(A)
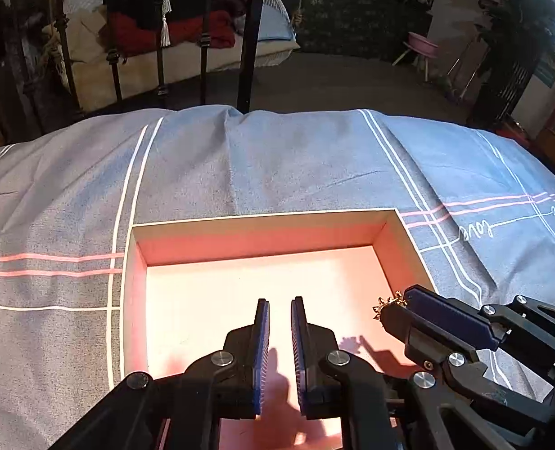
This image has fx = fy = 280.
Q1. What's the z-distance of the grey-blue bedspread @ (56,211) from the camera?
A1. 0.187 m

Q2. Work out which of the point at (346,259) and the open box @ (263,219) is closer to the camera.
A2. The open box @ (263,219)

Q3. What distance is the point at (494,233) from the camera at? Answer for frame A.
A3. 0.262 m

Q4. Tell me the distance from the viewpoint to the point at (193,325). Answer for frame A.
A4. 0.174 m

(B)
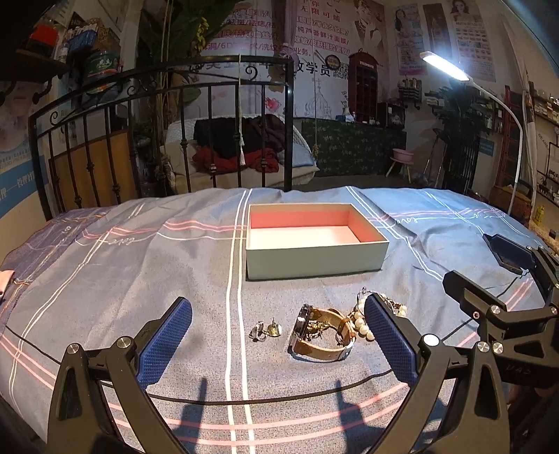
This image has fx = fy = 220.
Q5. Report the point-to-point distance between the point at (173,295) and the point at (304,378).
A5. 0.179 m

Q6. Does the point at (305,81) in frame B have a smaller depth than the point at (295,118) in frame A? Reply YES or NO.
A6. NO

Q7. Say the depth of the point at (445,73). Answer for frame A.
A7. 2.138 m

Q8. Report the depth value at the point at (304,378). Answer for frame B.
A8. 0.141 m

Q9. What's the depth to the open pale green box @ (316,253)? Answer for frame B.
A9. 0.267 m

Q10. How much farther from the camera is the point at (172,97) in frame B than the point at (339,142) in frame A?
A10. 1.215 m

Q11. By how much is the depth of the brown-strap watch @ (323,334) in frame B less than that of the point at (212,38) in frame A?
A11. 0.734 m

